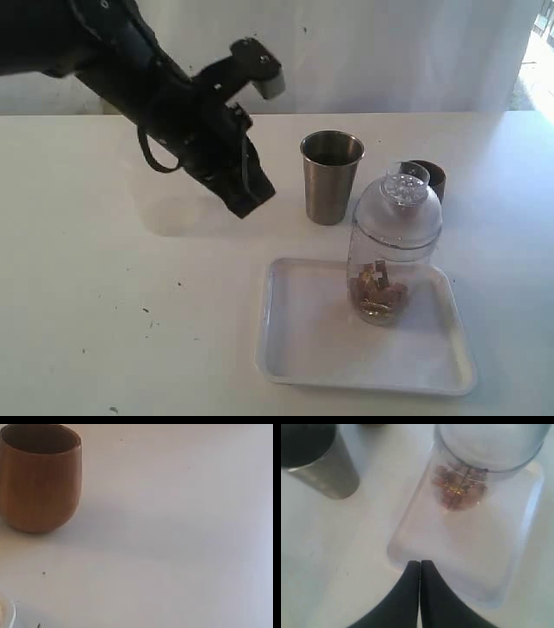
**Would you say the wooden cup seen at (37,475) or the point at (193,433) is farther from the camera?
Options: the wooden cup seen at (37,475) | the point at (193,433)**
the point at (193,433)

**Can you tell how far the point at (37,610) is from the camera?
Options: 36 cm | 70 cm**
36 cm

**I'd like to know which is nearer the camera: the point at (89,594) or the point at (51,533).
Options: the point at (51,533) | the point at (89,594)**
the point at (89,594)

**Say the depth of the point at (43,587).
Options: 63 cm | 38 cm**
38 cm

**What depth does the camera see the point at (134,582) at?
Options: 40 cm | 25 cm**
40 cm

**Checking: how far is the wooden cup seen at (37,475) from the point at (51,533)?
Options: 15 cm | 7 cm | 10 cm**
7 cm

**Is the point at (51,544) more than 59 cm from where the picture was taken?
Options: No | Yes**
No

